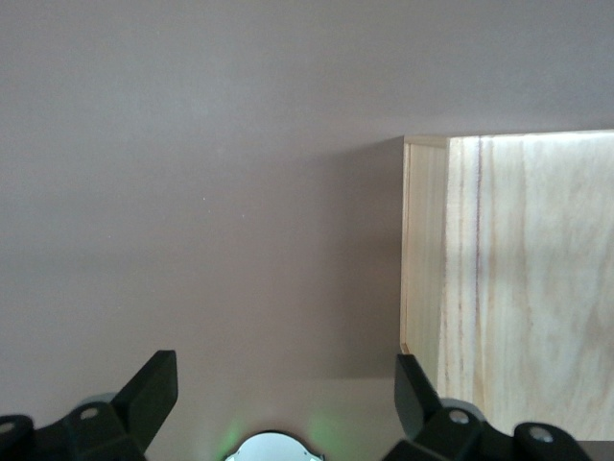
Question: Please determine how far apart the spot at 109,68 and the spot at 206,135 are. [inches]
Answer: 6.6

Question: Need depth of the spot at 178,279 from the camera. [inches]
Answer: 24.4

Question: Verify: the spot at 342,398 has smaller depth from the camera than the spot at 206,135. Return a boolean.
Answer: false

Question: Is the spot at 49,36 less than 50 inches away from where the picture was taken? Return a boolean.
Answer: true

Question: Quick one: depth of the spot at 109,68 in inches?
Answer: 21.2

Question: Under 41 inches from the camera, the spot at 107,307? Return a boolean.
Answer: true

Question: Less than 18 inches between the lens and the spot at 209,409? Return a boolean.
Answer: false

